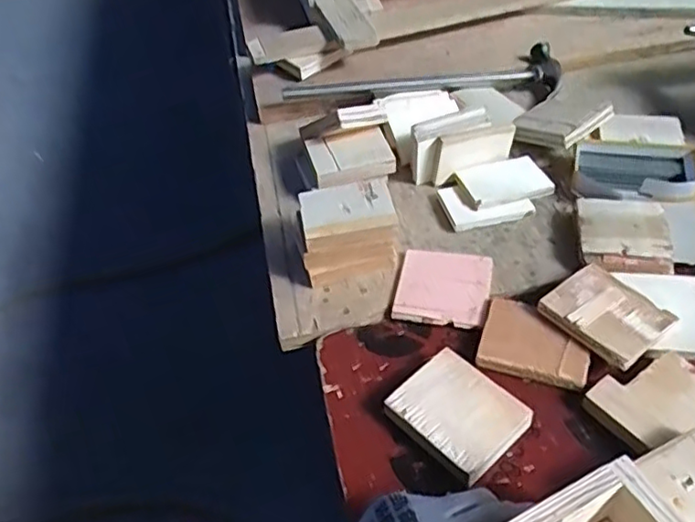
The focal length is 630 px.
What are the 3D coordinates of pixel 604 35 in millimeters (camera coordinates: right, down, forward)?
(357, -313, 879)

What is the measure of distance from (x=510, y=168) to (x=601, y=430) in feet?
1.014

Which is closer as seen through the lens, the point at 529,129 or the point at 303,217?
the point at 303,217

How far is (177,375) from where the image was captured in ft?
4.235

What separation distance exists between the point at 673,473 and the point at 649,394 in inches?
3.17

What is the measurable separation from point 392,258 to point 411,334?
8.4 centimetres

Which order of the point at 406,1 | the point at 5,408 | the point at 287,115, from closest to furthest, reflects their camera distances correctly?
the point at 287,115 < the point at 406,1 < the point at 5,408

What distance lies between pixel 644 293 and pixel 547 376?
13.6cm

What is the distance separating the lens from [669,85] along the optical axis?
0.814 m

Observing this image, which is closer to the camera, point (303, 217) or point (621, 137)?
point (303, 217)

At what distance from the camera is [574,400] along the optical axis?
522 millimetres

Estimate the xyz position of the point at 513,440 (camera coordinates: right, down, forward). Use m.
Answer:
(0.130, 0.141, 0.497)

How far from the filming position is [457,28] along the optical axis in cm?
88.0

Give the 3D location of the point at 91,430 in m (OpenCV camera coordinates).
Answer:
(-0.522, 0.347, 1.294)

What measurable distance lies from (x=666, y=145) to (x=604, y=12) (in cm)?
30.0

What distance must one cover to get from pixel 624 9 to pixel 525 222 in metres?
0.448

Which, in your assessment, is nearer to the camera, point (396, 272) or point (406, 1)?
point (396, 272)

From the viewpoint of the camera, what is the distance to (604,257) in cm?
60.4

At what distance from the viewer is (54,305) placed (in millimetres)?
1326

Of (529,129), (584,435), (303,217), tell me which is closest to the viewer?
(584,435)

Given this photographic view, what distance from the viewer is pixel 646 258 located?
0.602m

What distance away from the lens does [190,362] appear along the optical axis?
1.284 meters

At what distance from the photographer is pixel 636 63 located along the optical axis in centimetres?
84.1
